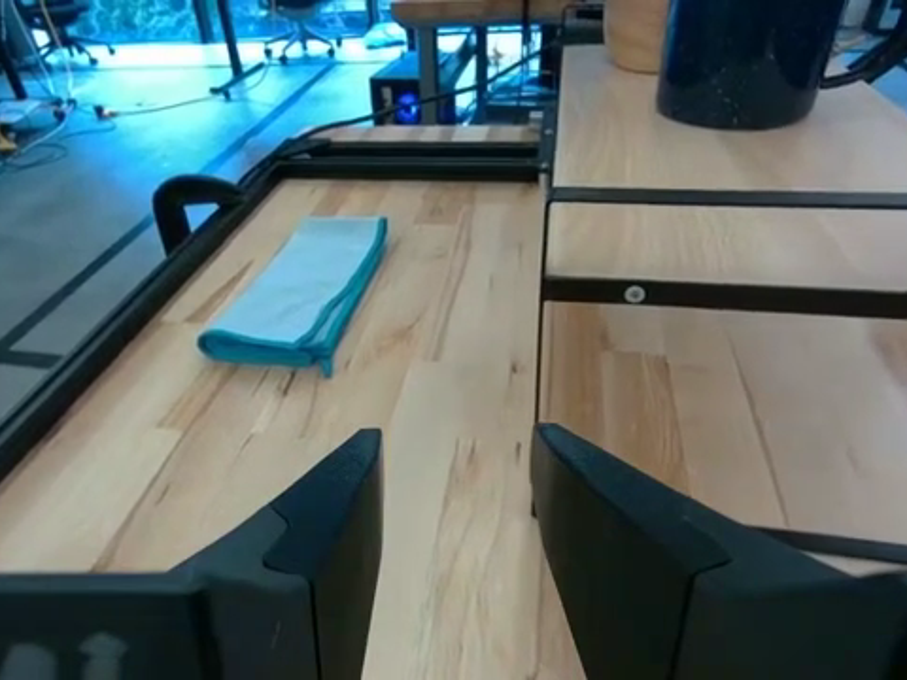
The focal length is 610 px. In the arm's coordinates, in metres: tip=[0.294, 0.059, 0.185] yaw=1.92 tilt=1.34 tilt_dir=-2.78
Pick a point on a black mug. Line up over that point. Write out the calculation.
Black mug: pixel (745, 46)
Spot straight below the gripper: below the image
Gap right in the image ≈ 0.178 m
Gap up in the image ≈ 0.281 m
Image right, in the arm's axes = (cos(yaw), sin(yaw)) = (cos(1.92), sin(1.92)) = (-0.342, 0.940)
Image up, in the arm's axes = (-sin(yaw), cos(yaw)) = (-0.940, -0.342)
Move = gap right × image right + gap up × image up = 0.178 × (-0.342, 0.940) + 0.281 × (-0.940, -0.342) = (-0.325, 0.071) m
Target = tip + move = (0.294, 0.059) + (-0.325, 0.071) = (-0.031, 0.130) m
Length of the move = √((-0.325)² + 0.071²) = 0.333 m
Already lined up (within 0.02 m)? 0.333 ≥ 0.02, so no
